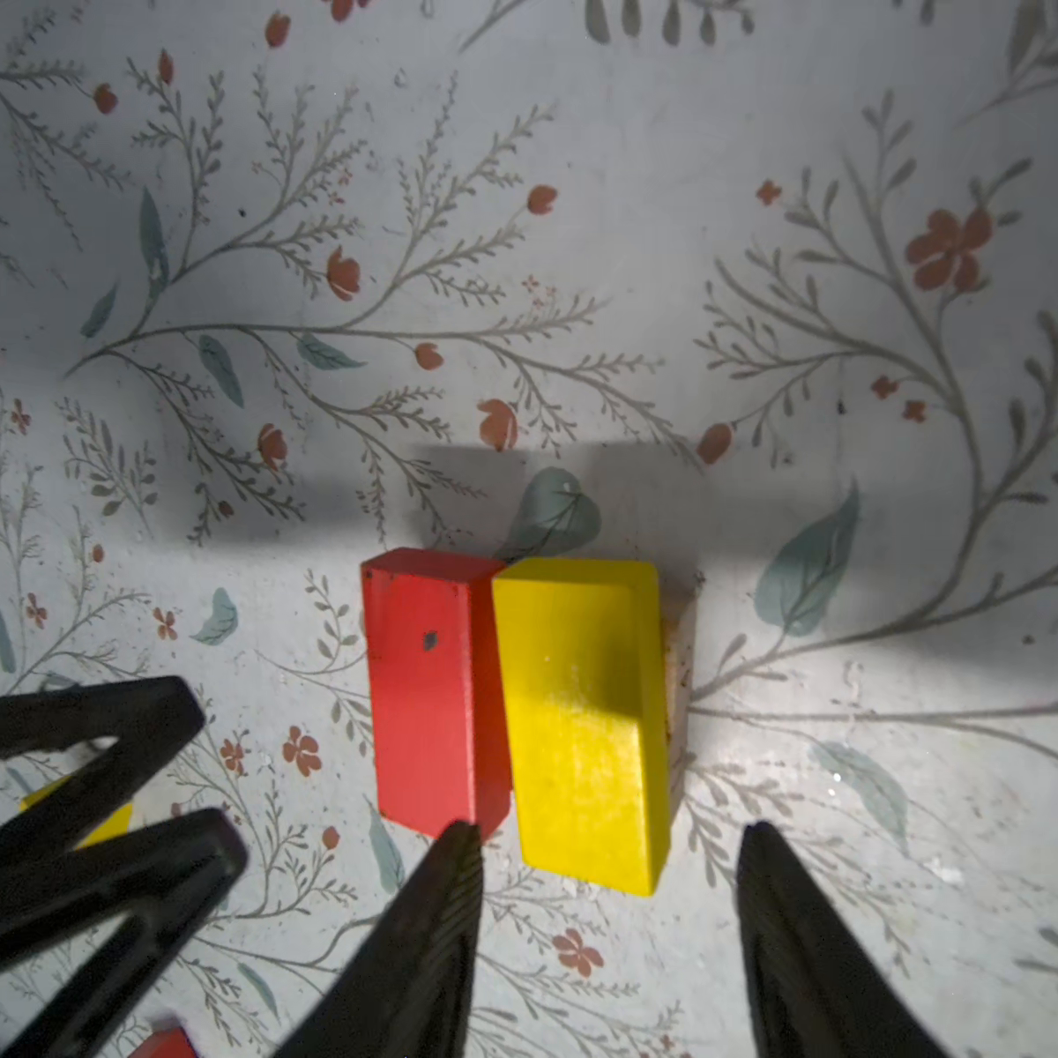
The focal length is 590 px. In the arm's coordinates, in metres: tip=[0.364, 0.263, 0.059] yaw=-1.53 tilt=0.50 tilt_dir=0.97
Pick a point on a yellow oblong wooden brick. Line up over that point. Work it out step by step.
Yellow oblong wooden brick: at (574, 607)
Going straight down, the gripper lands at: (645, 786)
Offset right in the image: about -0.014 m
Offset up in the image: about 0.031 m
Image right, in the arm's axes = (cos(yaw), sin(yaw)) = (cos(-1.53), sin(-1.53)) = (0.041, -0.999)
Image up, in the arm's axes = (-sin(yaw), cos(yaw)) = (0.999, 0.041)
Move = offset right * image right + offset up * image up = -0.014 * (0.041, -0.999) + 0.031 * (0.999, 0.041) = (0.030, 0.015) m
New position = tip + move = (0.364, 0.263) + (0.030, 0.015) = (0.394, 0.278) m
Length of the move = sqrt(0.030^2 + 0.015^2) = 0.034 m
Lined up to begin with (within 0.02 m)? 0.034 >= 0.02, so no
